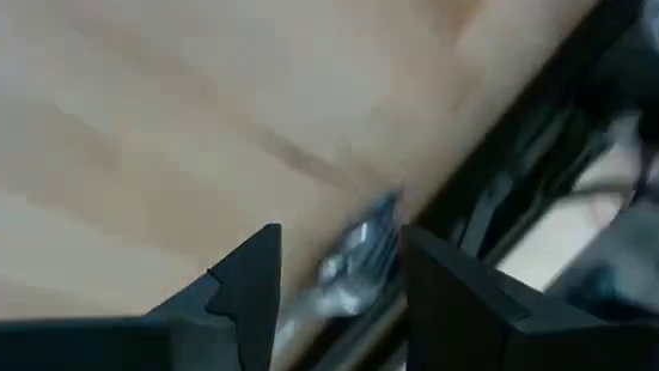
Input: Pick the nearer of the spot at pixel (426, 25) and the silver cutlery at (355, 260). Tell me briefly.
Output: That's the spot at pixel (426, 25).
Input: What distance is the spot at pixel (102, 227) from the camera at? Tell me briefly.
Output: It's roughly 177 mm from the lens.
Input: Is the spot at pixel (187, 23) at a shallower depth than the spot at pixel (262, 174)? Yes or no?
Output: Yes
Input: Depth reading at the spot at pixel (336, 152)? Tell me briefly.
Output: Looks like 204 mm.
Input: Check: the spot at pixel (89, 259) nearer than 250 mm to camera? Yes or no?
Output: Yes
